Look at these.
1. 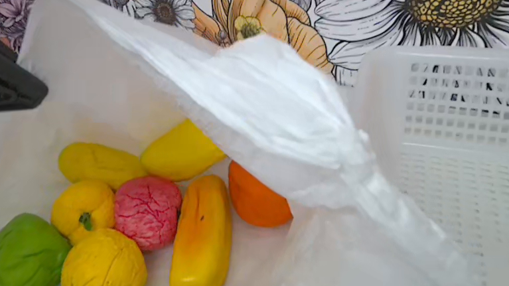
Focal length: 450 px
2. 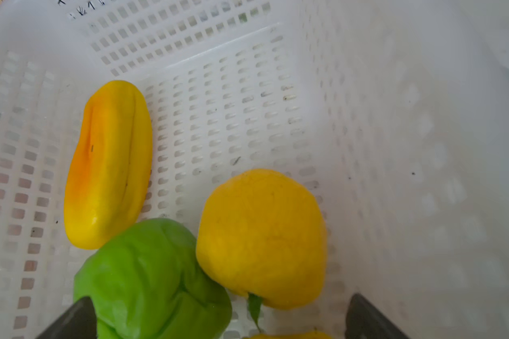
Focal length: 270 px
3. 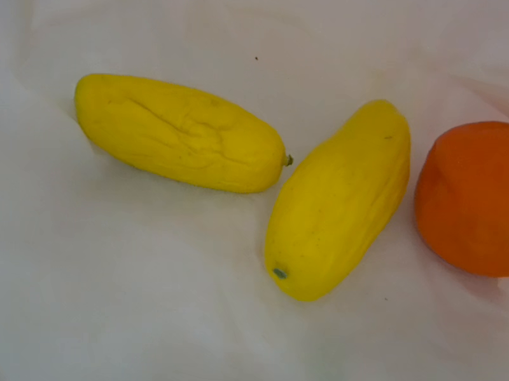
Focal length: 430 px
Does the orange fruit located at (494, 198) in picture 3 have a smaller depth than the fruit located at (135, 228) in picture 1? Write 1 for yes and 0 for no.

1

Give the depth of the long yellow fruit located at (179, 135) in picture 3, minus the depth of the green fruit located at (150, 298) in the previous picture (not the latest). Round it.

10 centimeters

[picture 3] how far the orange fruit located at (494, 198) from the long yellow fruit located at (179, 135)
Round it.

About 16 centimeters

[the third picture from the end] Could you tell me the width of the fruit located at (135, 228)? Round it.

About 6 centimeters

